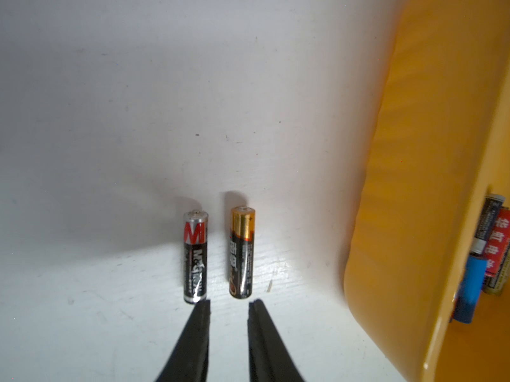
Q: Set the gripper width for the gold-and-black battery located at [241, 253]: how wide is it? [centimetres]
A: 1.4 centimetres
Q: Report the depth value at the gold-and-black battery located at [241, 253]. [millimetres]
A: 120 millimetres
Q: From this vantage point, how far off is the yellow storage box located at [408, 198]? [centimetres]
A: 10.1 centimetres
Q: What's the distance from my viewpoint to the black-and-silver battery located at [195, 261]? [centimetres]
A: 11.5 centimetres
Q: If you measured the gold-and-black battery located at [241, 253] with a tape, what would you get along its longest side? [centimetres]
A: 5.1 centimetres
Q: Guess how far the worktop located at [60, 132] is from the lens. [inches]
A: 4.1 inches
